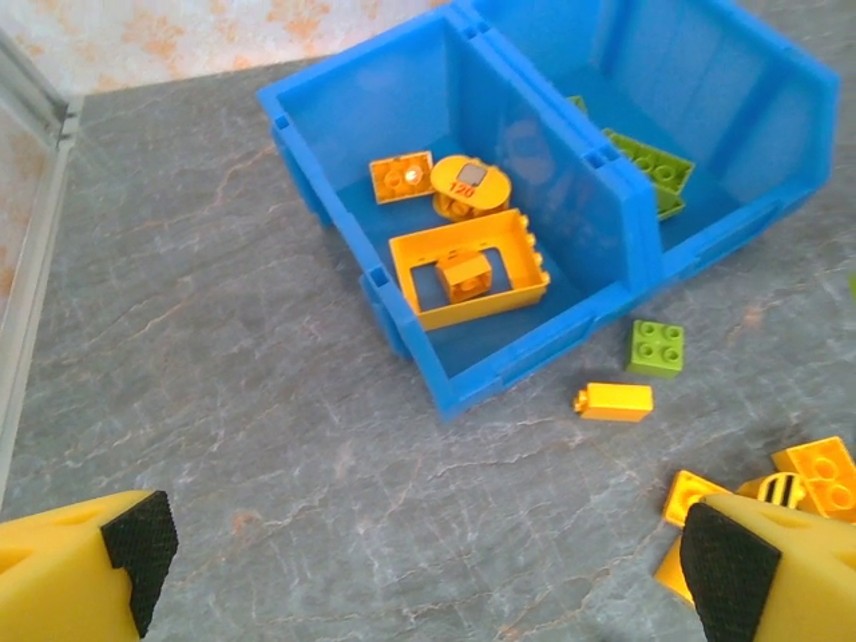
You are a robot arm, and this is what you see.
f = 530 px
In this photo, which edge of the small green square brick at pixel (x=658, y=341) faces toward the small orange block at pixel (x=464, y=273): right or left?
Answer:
Left
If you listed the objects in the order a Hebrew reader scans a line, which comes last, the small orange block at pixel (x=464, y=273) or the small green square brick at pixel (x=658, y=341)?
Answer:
The small orange block
